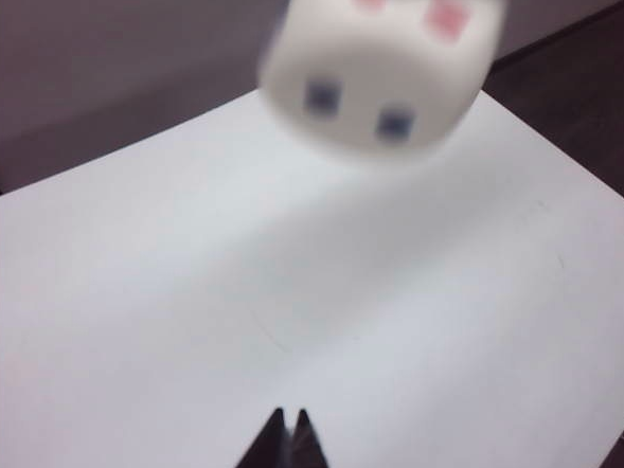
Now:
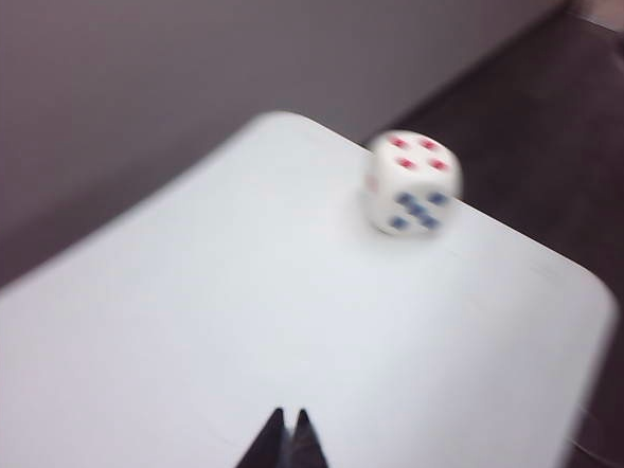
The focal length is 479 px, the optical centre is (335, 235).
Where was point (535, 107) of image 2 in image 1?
out of view
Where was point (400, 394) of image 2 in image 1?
[466, 339]
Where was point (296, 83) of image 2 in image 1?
hidden
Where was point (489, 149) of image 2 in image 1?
[581, 108]
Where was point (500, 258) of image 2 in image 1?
[595, 220]
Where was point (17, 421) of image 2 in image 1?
[87, 291]
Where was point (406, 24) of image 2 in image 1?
out of view
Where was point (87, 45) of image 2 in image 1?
out of view
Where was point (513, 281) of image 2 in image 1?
[605, 246]
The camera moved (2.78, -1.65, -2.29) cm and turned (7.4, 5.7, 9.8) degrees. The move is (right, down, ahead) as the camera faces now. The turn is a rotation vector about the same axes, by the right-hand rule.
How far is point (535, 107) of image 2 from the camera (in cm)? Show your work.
In image 1: out of view, so can't triangulate
Estimated depth ≈ 211.3 cm
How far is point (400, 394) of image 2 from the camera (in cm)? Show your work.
In image 1: (466, 339)
Lens distortion: small
Corrected for the turn = (466, 339) rotated by (-7.4, -5.7, -9.8) degrees = (441, 382)
Disparity in x = 441 - 400 = 41 px
Pixels from centre = 441 - 335 = 106 px
Depth = (focal length × move right - pixels from centre × move ahead) / disparity = (479 × 2.78 - 106 × (-2.29)) / 41 = (1331.62 - (-242.74)) / 41 = 1574.36 / 41 = 38.4 cm
